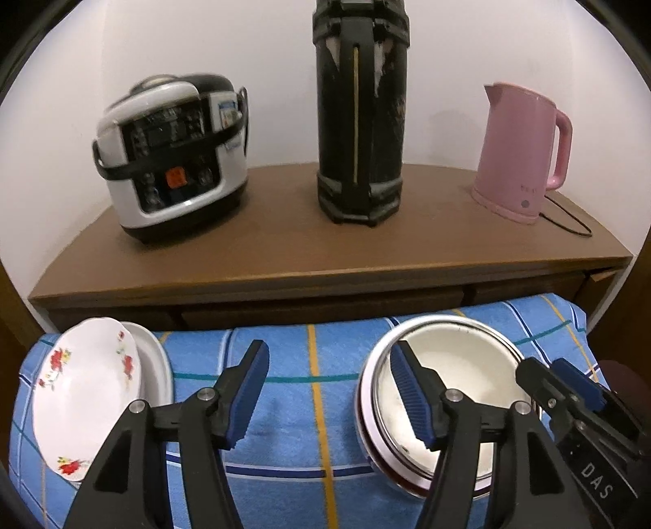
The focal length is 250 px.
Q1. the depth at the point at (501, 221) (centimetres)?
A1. 31.7 centimetres

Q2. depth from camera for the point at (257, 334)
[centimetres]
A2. 22.5 centimetres

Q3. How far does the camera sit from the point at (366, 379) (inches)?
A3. 4.8 inches

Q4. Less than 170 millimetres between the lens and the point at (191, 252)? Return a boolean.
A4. false

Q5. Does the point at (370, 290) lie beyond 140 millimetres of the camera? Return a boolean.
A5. true

